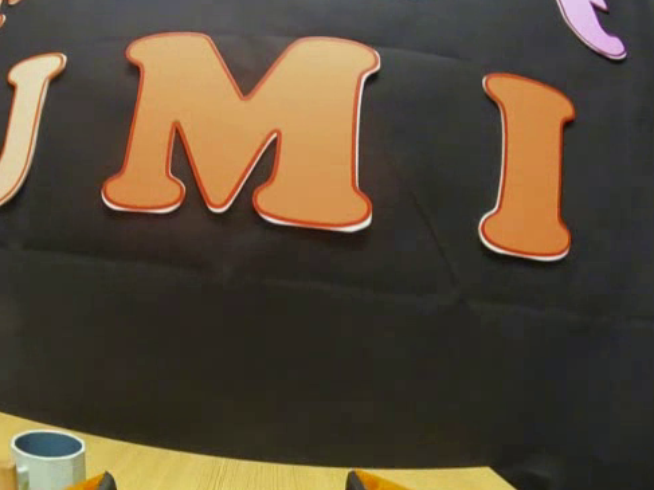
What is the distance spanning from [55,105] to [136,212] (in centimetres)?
24.5

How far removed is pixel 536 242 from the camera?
1.749 ft

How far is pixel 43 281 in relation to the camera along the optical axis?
504 mm

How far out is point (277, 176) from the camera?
52.1 cm

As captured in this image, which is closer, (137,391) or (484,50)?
(137,391)

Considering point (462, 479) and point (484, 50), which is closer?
point (462, 479)

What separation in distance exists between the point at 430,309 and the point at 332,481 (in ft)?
0.899

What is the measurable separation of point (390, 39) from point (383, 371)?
509 mm

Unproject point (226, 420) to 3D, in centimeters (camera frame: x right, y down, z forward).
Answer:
(-12.5, 26.1, 51.3)

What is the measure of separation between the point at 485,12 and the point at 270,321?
2.083 ft

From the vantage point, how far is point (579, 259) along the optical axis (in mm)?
536

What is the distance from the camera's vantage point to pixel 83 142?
0.517 meters

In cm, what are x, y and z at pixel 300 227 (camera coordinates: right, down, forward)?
(-3.2, -2.4, 52.2)

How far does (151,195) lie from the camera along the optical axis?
51.4 centimetres

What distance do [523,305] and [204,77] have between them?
1.760 feet

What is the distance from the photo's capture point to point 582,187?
54.1 centimetres

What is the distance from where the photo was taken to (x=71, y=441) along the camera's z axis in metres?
0.305

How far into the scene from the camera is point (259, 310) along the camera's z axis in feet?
1.700

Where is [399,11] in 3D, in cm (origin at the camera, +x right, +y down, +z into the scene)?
(13.1, -39.8, 56.0)

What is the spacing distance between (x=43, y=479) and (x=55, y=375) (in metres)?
0.290
